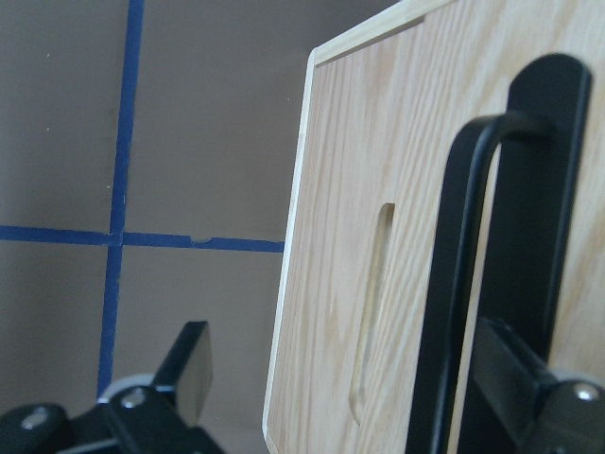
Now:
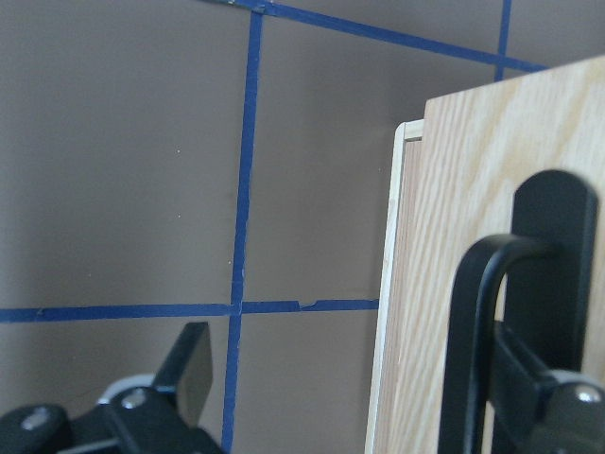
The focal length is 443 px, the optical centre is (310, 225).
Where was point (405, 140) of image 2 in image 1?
[315, 66]
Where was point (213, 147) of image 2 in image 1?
[89, 53]
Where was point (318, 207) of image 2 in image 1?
[214, 134]
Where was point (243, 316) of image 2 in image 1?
[124, 248]
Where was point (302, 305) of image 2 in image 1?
[194, 240]
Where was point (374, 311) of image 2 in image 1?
[278, 253]
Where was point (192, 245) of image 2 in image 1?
[63, 163]
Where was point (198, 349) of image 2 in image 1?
on the gripper
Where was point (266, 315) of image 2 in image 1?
[151, 249]
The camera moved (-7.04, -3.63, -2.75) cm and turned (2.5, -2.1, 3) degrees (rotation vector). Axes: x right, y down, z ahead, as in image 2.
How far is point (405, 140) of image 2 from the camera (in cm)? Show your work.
In image 1: (315, 66)
Lens distortion: small
With the camera's turn undone = (315, 66) rotated by (-2.5, 2.1, -3) degrees = (323, 87)
Parallax in x = 323 - 405 = -82 px
Pixels from centre = 323 - 310 = 13 px
Depth = (focal length * move right - pixels from centre * move ahead) / parallax = (443 * (-7.04) - 13 * (-2.75)) / (-82) = (-3118.72 - (-35.75)) / (-82) = -3082.97 / (-82) = 37.6 cm
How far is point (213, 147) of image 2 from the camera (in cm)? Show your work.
In image 1: (89, 53)
Lens distortion: small
With the camera's turn undone = (89, 53) rotated by (-2.5, 2.1, -3) degrees = (104, 89)
Parallax in x = 104 - 213 = -109 px
Pixels from centre = 104 - 310 = -206 px
Depth = (focal length * move right - pixels from centre * move ahead) / parallax = (443 * (-7.04) - (-206) * (-2.75)) / (-109) = (-3118.72 - 566.5) / (-109) = -3685.22 / (-109) = 33.8 cm
